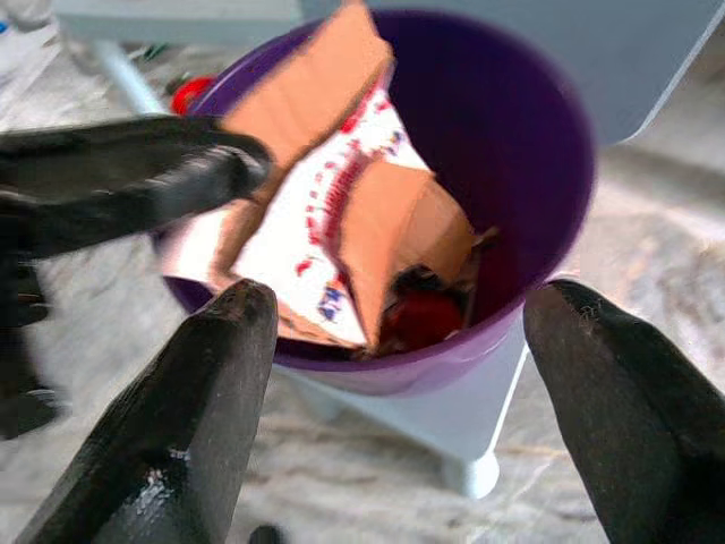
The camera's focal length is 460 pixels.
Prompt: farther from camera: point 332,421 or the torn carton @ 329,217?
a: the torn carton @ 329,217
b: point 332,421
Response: b: point 332,421

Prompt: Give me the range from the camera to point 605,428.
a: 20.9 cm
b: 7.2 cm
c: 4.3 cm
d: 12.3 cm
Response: b: 7.2 cm

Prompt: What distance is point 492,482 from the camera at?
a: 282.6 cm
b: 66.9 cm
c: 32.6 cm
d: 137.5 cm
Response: b: 66.9 cm

